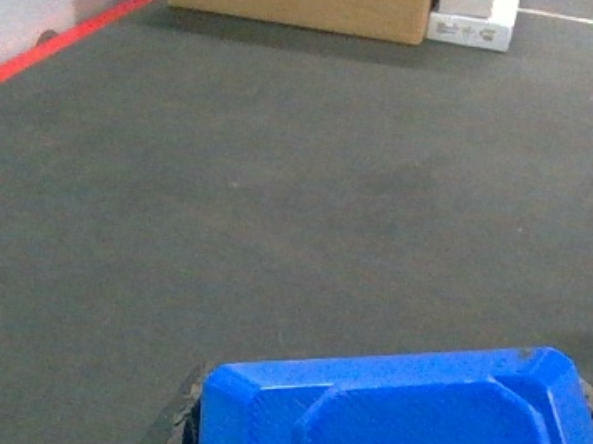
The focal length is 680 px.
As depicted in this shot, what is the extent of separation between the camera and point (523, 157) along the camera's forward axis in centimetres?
78.6

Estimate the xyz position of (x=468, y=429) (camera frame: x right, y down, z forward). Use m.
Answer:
(0.019, 0.023, 0.072)

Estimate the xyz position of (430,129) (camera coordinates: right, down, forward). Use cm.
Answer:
(16.6, -11.4, 83.5)

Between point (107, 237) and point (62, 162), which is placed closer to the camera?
point (107, 237)

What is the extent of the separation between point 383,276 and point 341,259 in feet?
0.132

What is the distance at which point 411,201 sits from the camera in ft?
2.226

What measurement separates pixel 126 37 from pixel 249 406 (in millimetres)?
1059

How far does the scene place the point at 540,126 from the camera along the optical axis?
34.27 inches

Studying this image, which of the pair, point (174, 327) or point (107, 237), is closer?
point (174, 327)

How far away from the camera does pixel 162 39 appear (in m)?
1.061

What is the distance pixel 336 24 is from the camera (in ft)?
3.714

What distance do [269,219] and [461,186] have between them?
219mm

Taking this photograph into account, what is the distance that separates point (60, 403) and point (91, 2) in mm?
882

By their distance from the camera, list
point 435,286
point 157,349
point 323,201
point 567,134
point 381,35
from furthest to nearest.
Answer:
point 381,35, point 567,134, point 323,201, point 435,286, point 157,349

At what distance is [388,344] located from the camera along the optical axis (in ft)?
1.617

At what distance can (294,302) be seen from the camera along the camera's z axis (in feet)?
1.736

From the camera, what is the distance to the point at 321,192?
68.2cm

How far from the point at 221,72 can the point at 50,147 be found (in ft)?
0.983

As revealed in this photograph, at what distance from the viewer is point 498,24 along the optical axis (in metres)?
1.117

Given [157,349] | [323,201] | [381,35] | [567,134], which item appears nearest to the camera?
[157,349]

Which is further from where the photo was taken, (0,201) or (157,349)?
(0,201)

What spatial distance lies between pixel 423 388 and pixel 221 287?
0.475 meters

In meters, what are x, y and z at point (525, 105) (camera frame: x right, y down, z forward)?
(0.316, -0.160, 0.926)
